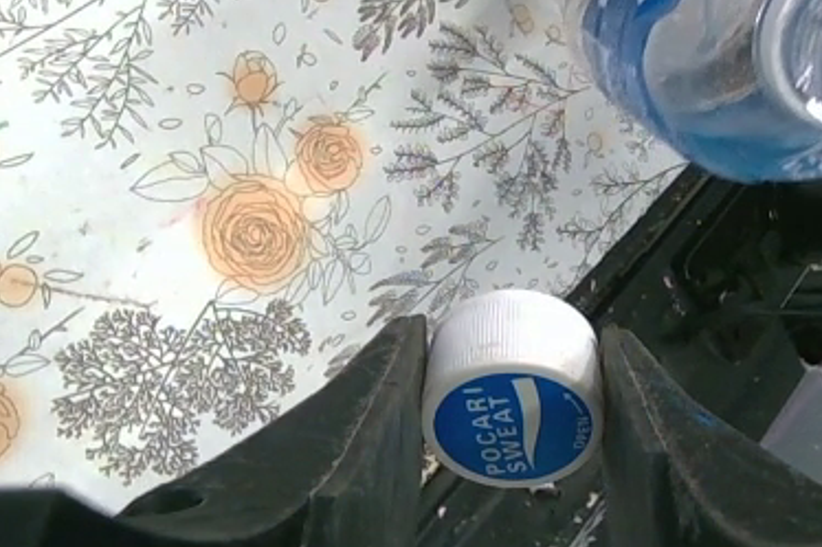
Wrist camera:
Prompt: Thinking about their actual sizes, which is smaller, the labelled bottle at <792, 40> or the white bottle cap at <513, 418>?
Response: The white bottle cap

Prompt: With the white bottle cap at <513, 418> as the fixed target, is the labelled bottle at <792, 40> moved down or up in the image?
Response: Down

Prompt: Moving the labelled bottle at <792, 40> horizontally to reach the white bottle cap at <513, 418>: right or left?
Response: Left

